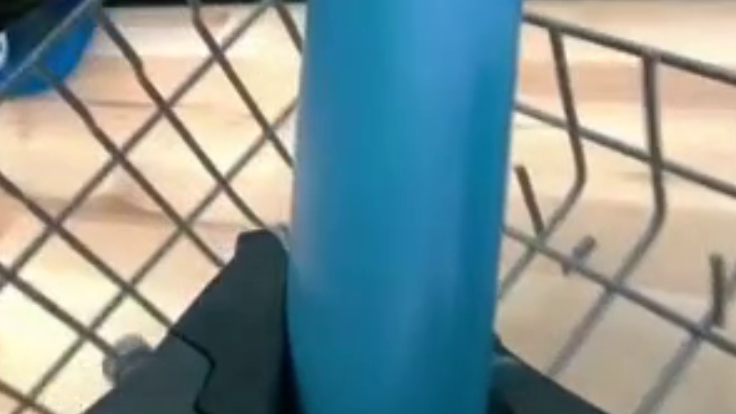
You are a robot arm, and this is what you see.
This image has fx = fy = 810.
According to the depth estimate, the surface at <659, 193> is forty centimetres from the camera.
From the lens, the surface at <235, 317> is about eight centimetres away.
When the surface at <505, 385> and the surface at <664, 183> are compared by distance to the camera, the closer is the surface at <505, 385>.
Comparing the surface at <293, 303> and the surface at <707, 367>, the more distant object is the surface at <707, 367>.
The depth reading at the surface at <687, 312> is thirty-seven centimetres.
